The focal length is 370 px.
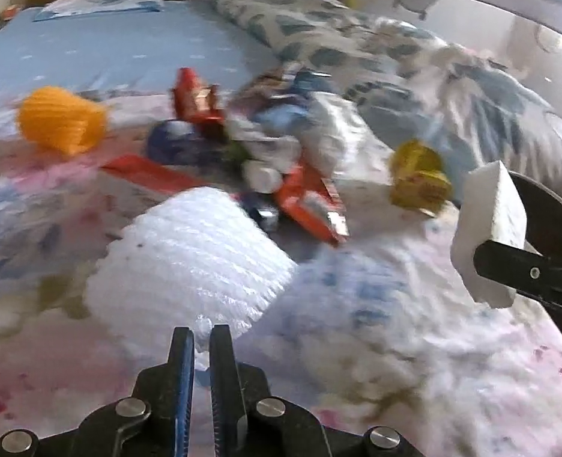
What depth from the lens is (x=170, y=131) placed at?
0.812 ft

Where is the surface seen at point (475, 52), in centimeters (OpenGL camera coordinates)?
(70.7, 59.2, -104.9)

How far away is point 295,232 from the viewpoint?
26.2 cm

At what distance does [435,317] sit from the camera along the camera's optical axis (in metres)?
0.22

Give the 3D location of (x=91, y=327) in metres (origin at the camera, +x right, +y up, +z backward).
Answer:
(-0.098, -0.053, -0.172)

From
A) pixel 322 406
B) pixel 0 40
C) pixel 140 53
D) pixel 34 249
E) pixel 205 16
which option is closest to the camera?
pixel 322 406

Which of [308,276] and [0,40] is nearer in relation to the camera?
[308,276]

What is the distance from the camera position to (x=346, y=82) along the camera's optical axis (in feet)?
1.88

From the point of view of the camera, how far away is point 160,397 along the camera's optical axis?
0.07m

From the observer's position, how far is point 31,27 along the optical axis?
1.16 metres

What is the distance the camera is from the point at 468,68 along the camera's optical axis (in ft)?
2.33

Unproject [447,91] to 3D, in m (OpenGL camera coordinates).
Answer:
(0.295, 0.230, -0.562)

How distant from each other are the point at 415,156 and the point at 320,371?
0.20m

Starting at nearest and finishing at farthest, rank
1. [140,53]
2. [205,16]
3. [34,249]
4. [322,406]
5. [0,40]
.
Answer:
1. [322,406]
2. [34,249]
3. [140,53]
4. [0,40]
5. [205,16]

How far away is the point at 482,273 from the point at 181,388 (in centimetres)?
15.3

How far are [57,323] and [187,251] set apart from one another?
0.10 metres

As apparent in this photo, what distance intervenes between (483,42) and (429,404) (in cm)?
125.8

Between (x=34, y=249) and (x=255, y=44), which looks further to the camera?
(x=255, y=44)

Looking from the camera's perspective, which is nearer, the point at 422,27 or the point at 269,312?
the point at 269,312

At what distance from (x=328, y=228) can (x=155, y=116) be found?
245 millimetres

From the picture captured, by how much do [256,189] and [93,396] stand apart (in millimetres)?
143

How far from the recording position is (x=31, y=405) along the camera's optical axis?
0.13m

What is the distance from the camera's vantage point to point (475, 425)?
0.17 metres
